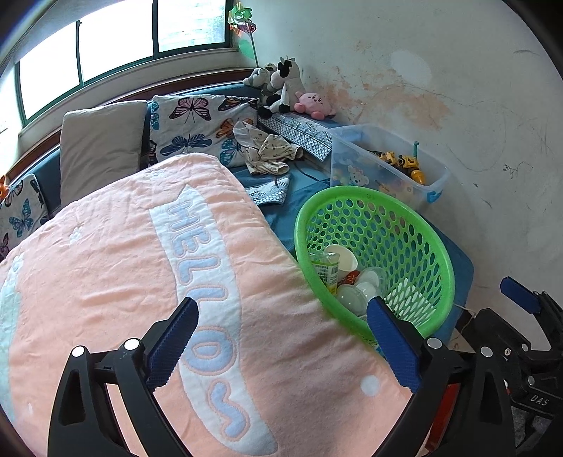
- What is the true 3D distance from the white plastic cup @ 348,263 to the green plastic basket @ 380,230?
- 9.1 cm
